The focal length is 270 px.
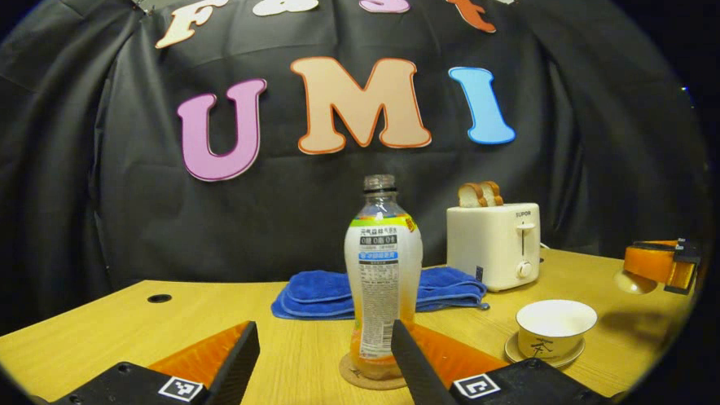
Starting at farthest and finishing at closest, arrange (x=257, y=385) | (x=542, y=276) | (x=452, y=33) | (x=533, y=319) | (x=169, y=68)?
(x=452, y=33) → (x=169, y=68) → (x=542, y=276) → (x=533, y=319) → (x=257, y=385)

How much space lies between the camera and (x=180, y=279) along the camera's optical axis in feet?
1.963

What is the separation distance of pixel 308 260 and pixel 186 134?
0.581 m

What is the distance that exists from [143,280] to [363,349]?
26.86 inches

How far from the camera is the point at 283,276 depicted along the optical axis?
683 mm

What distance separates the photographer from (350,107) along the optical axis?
2.278 feet

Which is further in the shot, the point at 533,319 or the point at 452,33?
the point at 452,33

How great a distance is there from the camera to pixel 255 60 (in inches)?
26.45

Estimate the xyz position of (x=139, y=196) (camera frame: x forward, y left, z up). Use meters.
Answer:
(0.564, 0.638, 0.026)

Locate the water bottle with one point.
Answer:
(382, 279)

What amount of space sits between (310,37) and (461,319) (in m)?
0.938

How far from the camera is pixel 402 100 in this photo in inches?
28.58

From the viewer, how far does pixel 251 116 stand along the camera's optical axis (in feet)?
2.199

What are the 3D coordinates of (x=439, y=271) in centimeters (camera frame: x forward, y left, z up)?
(44.0, -14.5, -13.9)

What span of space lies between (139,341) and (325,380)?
0.251 m

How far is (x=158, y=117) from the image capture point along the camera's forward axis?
24.67 inches

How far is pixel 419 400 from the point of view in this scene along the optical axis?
0.077 m

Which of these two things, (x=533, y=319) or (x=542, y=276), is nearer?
(x=533, y=319)
